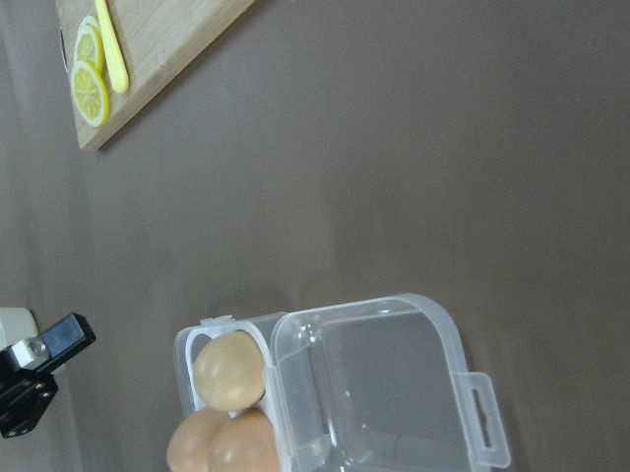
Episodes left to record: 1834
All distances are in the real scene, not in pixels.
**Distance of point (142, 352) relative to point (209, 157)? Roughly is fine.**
Around 9 inches, point to point.

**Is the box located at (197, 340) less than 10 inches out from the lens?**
No.

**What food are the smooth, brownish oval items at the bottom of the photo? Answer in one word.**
Eggs

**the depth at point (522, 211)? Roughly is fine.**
I'd estimate 7 inches.

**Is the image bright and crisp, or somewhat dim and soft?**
The image is somewhat dim and soft.

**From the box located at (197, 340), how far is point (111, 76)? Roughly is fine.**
The distance is about 9 inches.

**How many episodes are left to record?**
There are 1834 episodes left to record.

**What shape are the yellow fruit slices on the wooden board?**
The slices are round.

